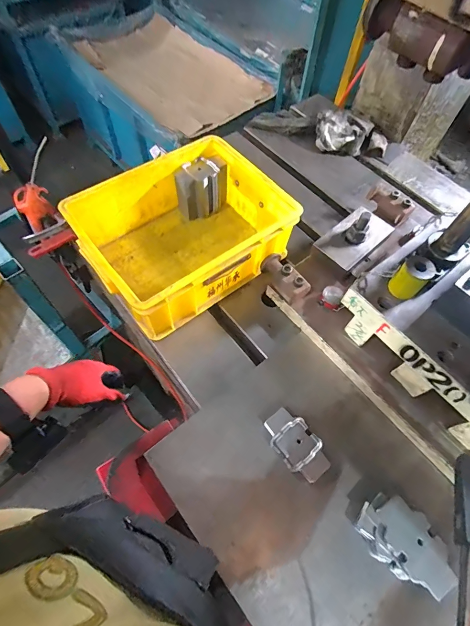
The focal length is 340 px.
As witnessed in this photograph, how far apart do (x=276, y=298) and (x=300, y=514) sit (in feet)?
1.138

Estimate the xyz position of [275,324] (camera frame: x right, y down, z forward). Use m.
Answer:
(0.075, 0.021, 0.616)

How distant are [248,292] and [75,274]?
452mm

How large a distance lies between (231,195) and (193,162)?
101 millimetres

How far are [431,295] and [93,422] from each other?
4.467 ft

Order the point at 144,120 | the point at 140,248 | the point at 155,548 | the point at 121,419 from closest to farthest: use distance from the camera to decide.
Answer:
1. the point at 155,548
2. the point at 140,248
3. the point at 121,419
4. the point at 144,120

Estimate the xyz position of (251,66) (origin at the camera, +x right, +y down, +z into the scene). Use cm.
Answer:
(11.3, -165.3, 225.0)

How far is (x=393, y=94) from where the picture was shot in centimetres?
87.6

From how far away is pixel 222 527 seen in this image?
1.534 feet

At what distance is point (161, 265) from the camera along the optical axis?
665 mm

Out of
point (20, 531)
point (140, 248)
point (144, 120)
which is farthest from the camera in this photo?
point (144, 120)

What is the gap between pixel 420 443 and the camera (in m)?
0.515

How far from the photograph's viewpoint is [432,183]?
0.832m

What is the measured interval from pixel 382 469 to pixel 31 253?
2.472 ft

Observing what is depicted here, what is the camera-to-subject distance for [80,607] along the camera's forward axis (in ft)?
0.682

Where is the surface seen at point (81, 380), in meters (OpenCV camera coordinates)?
(-0.213, 0.095, 0.468)

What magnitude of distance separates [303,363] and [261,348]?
0.252 ft

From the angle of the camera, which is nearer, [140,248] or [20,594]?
[20,594]

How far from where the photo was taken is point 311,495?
48.2 centimetres

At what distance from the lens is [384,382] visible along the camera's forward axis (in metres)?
0.536

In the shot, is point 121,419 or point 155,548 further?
point 121,419

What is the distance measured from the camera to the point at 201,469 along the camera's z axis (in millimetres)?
502

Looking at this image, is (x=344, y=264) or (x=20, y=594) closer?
(x=20, y=594)
